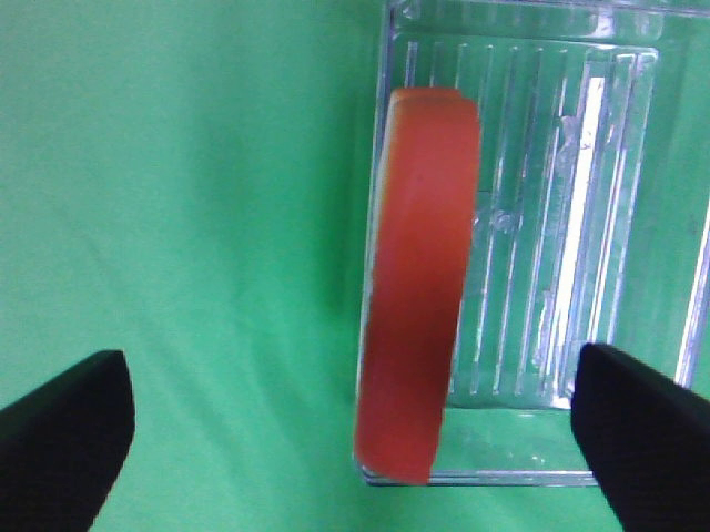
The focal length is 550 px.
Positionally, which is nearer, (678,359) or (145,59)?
(145,59)

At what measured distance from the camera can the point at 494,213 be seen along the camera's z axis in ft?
0.817

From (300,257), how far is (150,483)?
13.2 cm

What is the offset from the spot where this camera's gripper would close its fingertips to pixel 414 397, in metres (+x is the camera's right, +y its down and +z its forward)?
(0.014, 0.003, 0.002)

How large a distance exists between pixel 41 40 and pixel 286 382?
7.04 inches

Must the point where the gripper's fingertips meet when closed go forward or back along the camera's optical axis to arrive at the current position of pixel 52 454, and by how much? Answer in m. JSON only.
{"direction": "back", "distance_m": 0.030}

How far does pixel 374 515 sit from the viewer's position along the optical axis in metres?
0.277

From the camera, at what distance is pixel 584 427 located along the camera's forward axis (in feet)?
0.386

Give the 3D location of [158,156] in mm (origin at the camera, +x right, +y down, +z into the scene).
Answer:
(-83, -36, 234)

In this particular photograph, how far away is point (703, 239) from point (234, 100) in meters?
0.224

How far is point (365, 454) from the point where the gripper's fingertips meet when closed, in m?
0.025

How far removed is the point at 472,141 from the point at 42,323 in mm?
214

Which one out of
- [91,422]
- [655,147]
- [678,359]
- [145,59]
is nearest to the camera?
[91,422]

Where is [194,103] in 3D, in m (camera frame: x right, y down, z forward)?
(-0.066, -0.058, 0.231)

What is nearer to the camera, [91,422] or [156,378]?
[91,422]

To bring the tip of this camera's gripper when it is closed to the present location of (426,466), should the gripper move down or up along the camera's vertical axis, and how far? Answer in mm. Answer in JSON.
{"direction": "down", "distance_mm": 22}

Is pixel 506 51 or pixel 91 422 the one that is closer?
pixel 91 422

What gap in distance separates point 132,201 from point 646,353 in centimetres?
25.0

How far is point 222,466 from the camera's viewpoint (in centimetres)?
26.5

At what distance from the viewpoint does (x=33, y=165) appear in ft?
0.758

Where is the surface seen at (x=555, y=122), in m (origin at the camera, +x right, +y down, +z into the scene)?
(0.089, -0.053, 0.243)

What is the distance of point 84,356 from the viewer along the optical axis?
24.9cm

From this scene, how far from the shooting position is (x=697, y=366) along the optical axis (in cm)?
27.3

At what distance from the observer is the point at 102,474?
0.351 feet

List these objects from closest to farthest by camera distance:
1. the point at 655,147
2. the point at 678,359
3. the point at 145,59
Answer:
the point at 145,59, the point at 655,147, the point at 678,359

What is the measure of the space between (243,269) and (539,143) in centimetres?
14.4

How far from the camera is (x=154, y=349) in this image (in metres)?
0.251
